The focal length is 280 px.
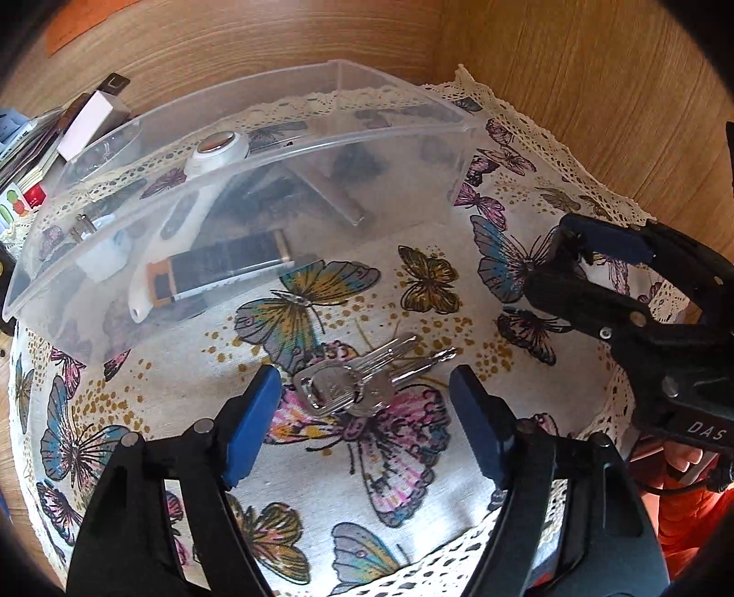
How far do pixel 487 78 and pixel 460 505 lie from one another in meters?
0.42

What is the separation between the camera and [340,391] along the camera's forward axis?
116 mm

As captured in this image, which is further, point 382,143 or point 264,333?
point 264,333

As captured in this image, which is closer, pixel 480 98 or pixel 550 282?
pixel 550 282

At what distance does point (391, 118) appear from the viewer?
172 millimetres

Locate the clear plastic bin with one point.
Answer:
(257,152)

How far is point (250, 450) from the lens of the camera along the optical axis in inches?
2.94

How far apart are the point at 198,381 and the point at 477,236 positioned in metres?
0.18

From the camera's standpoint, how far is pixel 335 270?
0.493 ft

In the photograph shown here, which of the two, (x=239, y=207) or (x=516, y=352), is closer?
(x=239, y=207)

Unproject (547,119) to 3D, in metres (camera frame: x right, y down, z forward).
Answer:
(0.206, -0.203, 0.225)

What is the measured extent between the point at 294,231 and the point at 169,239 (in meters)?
0.06

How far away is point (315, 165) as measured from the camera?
0.10 meters

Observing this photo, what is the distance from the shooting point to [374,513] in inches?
3.52

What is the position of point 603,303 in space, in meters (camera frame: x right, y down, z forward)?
(0.082, 0.002, 0.073)

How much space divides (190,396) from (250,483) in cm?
4.8

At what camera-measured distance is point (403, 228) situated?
0.17 m

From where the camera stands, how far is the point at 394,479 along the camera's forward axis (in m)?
0.10
